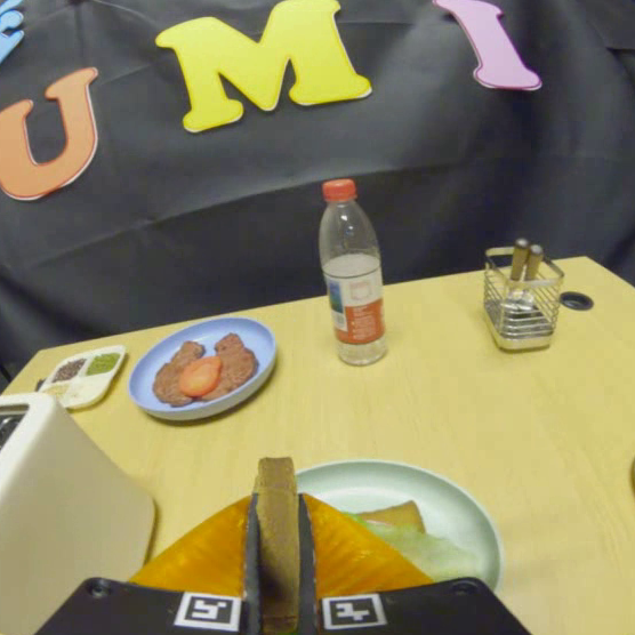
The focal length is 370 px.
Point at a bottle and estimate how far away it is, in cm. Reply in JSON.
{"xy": [348, 235], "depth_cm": 35.5}
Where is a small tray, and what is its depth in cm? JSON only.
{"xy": [79, 390], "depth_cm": 50.6}
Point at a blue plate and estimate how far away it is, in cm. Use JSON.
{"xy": [211, 329], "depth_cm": 57.3}
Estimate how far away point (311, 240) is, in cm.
69.6
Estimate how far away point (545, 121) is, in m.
0.487
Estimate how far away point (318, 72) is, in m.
0.507
